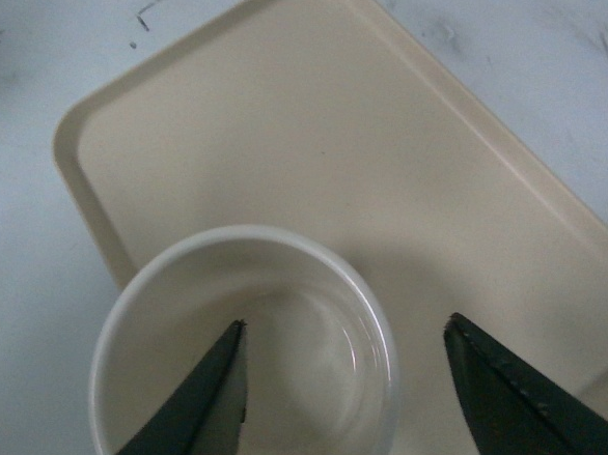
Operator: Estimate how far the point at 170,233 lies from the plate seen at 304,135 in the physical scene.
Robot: 9.6 centimeters
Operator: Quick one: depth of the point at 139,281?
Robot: 13.3 centimeters
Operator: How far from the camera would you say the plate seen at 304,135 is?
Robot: 24.4 centimeters
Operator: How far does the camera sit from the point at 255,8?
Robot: 27.3 centimeters
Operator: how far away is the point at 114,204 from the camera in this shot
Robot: 24.0 centimeters
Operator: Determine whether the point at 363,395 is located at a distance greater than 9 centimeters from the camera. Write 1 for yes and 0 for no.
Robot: 1
